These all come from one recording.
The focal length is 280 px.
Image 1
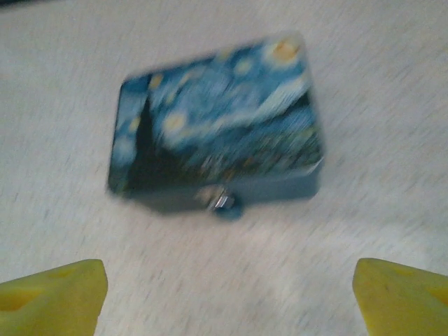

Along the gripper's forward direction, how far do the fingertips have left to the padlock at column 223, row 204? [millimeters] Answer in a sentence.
The padlock at column 223, row 204 is 129 mm ahead.
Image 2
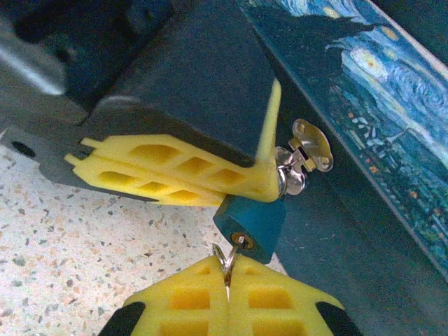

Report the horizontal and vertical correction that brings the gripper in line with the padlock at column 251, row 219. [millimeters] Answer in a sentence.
That's 7 mm right and 19 mm up.
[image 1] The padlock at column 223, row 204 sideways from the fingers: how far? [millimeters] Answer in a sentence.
I'd say 3 mm left.
